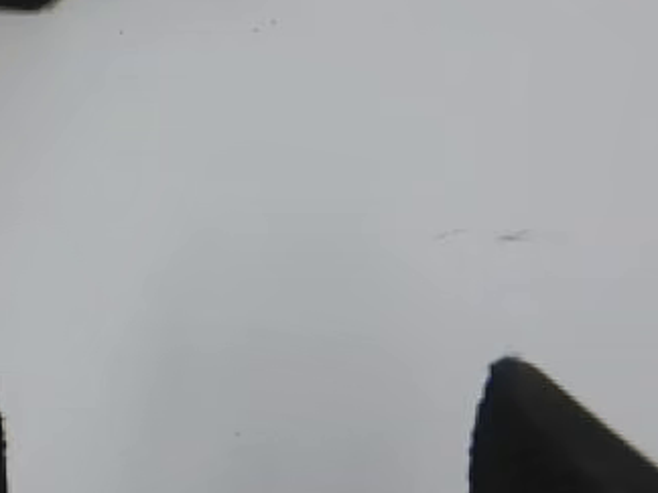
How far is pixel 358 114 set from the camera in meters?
0.432

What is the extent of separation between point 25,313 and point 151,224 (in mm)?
60

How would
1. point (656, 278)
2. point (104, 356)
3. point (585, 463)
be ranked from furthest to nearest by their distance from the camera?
point (656, 278), point (104, 356), point (585, 463)

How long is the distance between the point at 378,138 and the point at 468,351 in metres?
0.102

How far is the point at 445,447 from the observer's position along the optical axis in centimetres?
36.0

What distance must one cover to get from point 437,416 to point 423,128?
0.131 metres

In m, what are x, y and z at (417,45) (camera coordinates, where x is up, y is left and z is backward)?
(0.091, -0.040, -0.457)

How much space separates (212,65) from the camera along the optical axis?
433 millimetres

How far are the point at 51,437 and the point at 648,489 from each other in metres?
0.278

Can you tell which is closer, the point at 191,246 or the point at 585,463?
the point at 585,463

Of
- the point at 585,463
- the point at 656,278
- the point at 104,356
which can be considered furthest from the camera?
the point at 656,278

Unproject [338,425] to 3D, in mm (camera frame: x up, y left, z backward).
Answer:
(-64, -3, -357)

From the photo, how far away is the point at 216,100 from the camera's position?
1.390ft

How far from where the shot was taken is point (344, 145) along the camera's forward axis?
42.2 centimetres

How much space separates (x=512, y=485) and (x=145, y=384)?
0.852 ft

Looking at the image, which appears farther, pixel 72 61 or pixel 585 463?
pixel 72 61

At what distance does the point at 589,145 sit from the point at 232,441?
0.680 ft

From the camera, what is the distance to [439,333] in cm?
38.3

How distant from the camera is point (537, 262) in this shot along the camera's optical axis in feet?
1.336

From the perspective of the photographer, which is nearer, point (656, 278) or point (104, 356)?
point (104, 356)

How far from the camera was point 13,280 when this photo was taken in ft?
1.198

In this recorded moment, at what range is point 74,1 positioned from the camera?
1.440ft

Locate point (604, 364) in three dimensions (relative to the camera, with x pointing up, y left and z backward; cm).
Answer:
(-4.5, -10.4, -38.8)
